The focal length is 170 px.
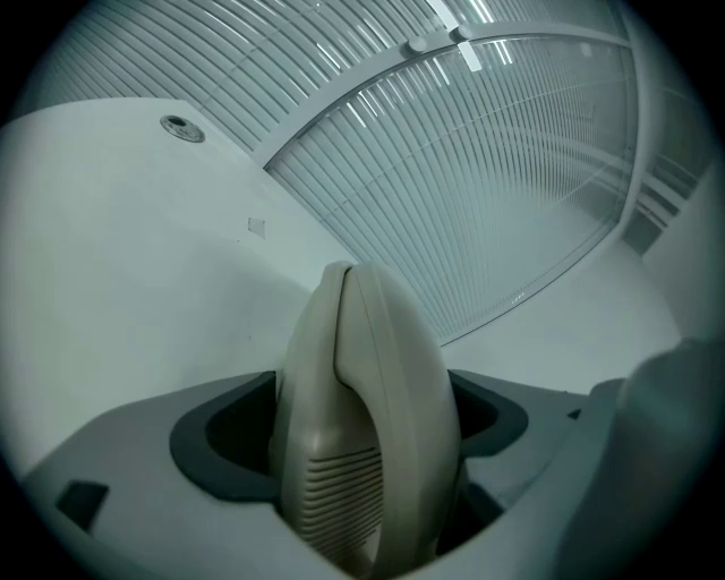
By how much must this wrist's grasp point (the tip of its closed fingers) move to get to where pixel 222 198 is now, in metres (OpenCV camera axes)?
(-0.174, -0.160, 0.043)

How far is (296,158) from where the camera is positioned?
26.5 centimetres

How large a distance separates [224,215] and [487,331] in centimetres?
111.0

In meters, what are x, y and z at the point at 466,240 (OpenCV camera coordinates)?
(0.304, -0.145, 0.453)

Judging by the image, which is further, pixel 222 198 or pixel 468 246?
pixel 468 246

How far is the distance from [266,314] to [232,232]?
0.097 m

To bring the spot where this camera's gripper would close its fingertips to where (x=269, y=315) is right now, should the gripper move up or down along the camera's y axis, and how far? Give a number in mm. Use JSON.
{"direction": "up", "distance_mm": 29}

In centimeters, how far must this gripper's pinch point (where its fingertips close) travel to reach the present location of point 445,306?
65.9

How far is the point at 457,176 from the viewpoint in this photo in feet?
1.054

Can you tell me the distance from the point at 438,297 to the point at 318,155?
1.932 feet

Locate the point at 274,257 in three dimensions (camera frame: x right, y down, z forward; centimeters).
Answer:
(-10.8, -3.9, 19.3)

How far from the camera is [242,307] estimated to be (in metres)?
0.129

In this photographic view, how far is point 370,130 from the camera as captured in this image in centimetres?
24.9

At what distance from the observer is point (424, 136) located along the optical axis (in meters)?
0.261

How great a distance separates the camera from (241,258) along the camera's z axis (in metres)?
0.149

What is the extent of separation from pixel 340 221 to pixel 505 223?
0.498 m

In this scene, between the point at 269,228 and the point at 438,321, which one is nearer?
the point at 269,228

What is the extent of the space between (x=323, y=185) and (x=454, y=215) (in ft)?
1.080

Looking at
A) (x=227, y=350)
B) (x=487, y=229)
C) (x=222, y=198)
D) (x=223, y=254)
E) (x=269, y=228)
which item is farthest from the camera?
(x=487, y=229)

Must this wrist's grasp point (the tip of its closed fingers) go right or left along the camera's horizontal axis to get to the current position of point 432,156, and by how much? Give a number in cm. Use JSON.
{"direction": "right", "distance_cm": 13.5}

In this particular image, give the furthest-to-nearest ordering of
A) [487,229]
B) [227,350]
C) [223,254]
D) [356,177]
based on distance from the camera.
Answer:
[487,229], [356,177], [223,254], [227,350]

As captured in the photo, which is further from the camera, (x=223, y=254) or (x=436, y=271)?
(x=436, y=271)

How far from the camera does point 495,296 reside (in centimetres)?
69.2

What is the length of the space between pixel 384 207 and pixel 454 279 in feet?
1.221

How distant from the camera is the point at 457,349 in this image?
2.852 feet

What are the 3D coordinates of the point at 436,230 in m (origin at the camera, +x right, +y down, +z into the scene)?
(0.193, -0.157, 0.419)

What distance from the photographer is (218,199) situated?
0.482 ft
